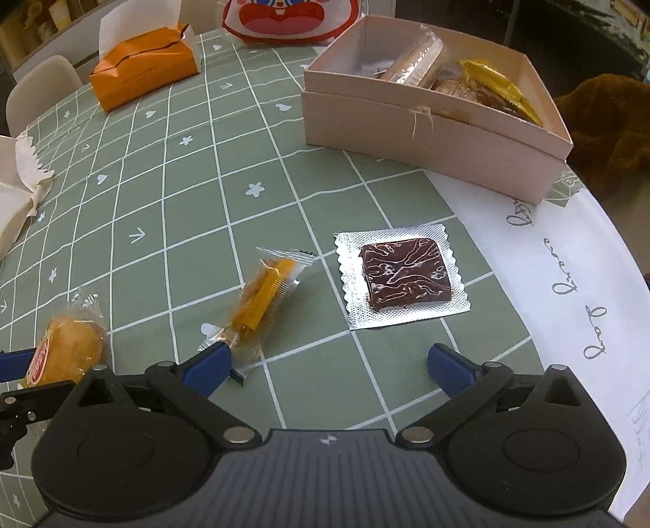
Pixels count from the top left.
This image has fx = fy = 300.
**What's the depth of pixel (120,208) in this frame?**
Around 210 millimeters

**Please estimate how far pixel (339,75) lies from pixel (383,404).**
Around 199 millimeters

**Given 60 millimeters, is pixel (318,423) nearer the camera than that?**
No

**From this vantage point, how far off is pixel (495,51)?**
Around 233 millimeters

**What is the true 3D distance from pixel (318,423) to pixel (176,104)?**
Around 355 millimeters

**What's the camera depth reading for pixel (339,75)?**
Around 169 millimeters

